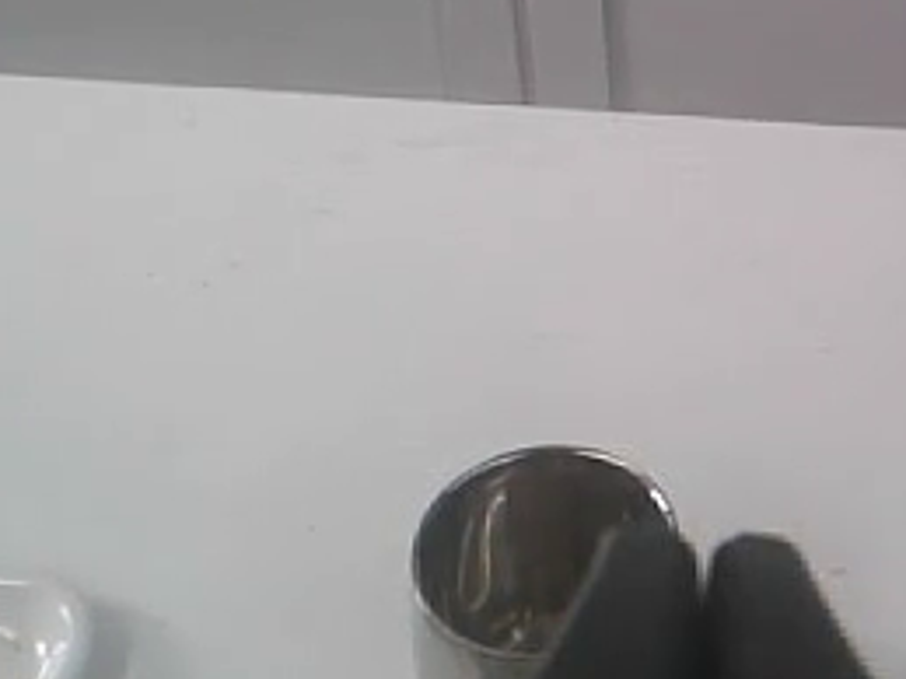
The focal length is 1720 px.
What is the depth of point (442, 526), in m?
0.462
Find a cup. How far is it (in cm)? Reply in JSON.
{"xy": [494, 561], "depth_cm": 47.9}
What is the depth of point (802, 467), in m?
0.572
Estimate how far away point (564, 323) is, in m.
0.632
